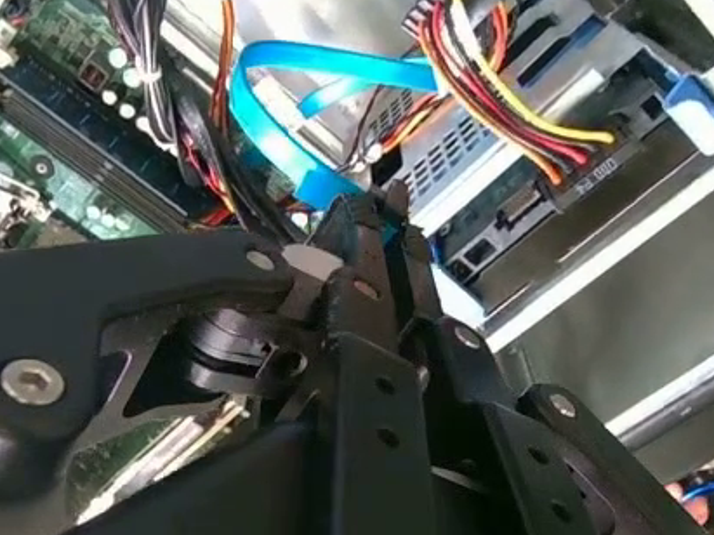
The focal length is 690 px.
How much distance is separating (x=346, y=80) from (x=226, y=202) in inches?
2.64

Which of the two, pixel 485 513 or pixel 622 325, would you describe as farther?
pixel 622 325

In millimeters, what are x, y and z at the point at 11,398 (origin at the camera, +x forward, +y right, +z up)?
(65, -33, -13)

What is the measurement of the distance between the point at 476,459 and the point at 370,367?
0.066 feet

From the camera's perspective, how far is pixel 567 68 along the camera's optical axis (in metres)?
0.18

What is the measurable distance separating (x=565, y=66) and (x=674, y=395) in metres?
0.10

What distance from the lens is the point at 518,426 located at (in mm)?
98

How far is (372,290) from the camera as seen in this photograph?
4.82 inches

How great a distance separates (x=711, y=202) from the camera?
25.6cm

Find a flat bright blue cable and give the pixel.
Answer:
(271, 141)

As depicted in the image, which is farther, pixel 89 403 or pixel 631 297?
pixel 631 297

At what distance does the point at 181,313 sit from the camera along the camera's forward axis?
9.7 centimetres

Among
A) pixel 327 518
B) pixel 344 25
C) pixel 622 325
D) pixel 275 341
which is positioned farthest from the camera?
pixel 344 25

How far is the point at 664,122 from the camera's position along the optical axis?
17.0 cm

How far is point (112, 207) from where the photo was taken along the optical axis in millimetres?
332

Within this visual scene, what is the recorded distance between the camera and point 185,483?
6.9cm

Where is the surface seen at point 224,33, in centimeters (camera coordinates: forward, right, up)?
(27.8, -5.3, 9.4)

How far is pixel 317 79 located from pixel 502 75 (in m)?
0.12
